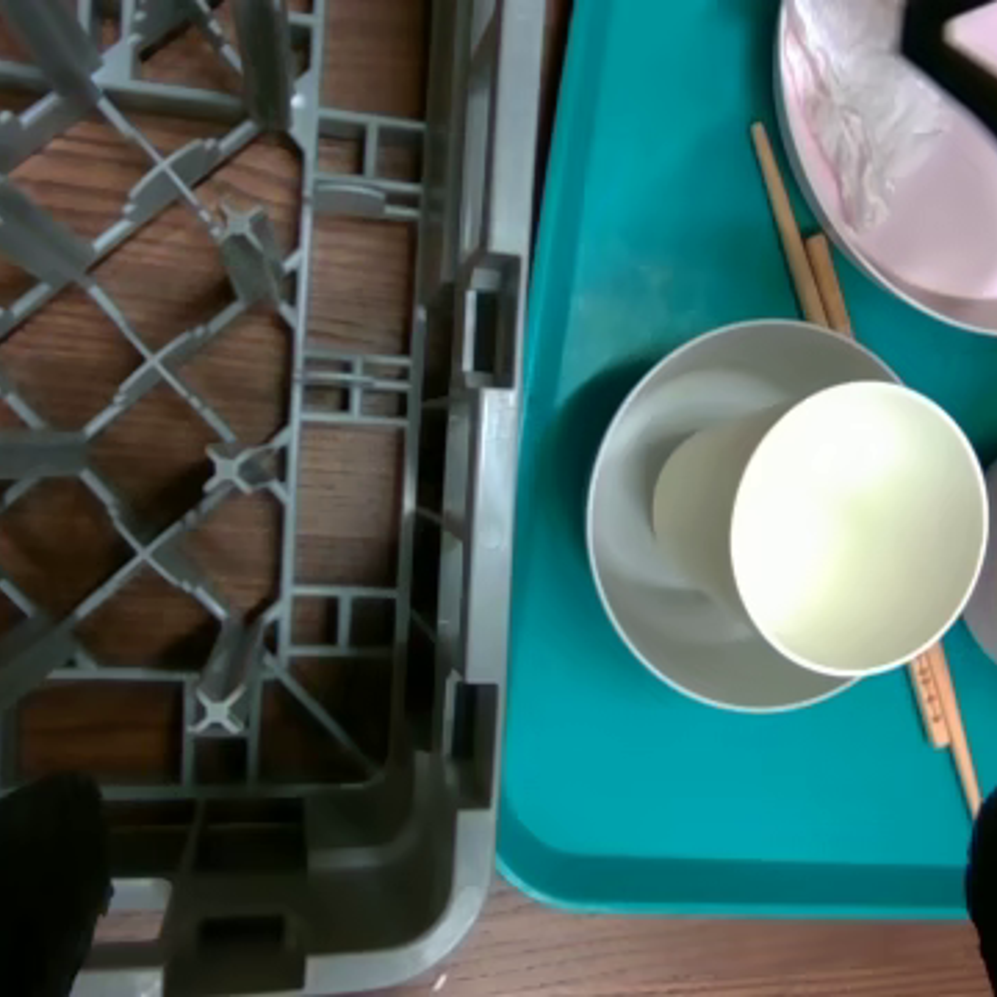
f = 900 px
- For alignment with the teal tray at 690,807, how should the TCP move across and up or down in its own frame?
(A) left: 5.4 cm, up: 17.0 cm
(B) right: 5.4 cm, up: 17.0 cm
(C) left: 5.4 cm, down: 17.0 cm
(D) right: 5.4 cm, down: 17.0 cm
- (D) right: 5.4 cm, down: 17.0 cm
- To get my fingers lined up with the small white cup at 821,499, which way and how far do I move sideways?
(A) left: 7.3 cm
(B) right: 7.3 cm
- (B) right: 7.3 cm
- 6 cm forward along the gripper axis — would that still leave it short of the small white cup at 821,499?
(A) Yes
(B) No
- (A) Yes
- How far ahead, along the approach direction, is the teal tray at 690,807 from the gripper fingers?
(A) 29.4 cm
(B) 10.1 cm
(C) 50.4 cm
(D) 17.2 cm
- (D) 17.2 cm
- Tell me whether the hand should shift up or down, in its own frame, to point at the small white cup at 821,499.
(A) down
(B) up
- (A) down
